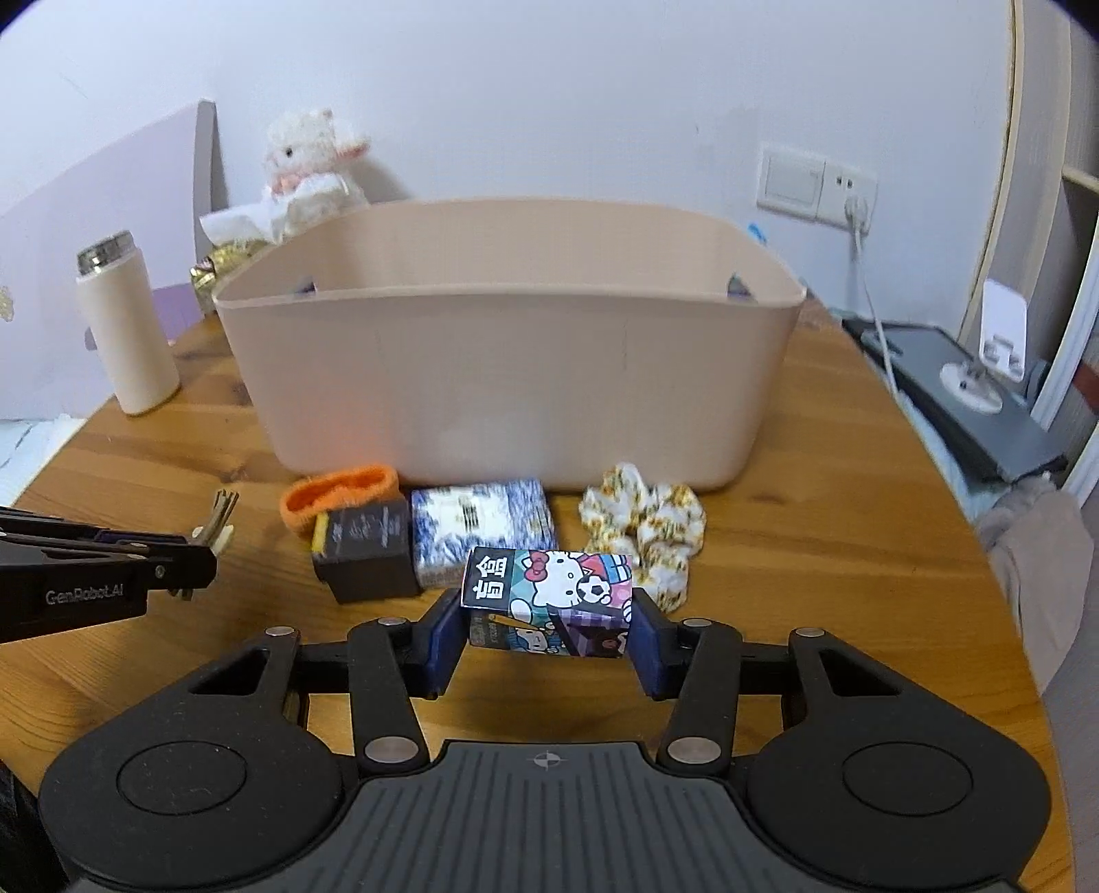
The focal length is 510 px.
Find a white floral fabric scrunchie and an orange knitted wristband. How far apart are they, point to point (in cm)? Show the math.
White floral fabric scrunchie: at (646, 529), depth ≈ 22.4 cm
Orange knitted wristband: at (341, 492), depth ≈ 22.3 cm
Offset in the image plane ≈ 14.1 cm
Depth offset = 22.4 - 22.3 = 0.1 cm
Distance = √(offset in the image plane² + depth offset²) = √(14.1² + 0.1²) = 14.1 cm
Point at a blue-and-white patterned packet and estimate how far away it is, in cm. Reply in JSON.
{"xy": [481, 533], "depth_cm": 22.2}
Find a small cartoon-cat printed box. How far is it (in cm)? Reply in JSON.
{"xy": [547, 602], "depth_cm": 12.9}
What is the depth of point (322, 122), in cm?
46.6
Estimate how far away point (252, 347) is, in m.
0.204
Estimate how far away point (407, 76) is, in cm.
49.0
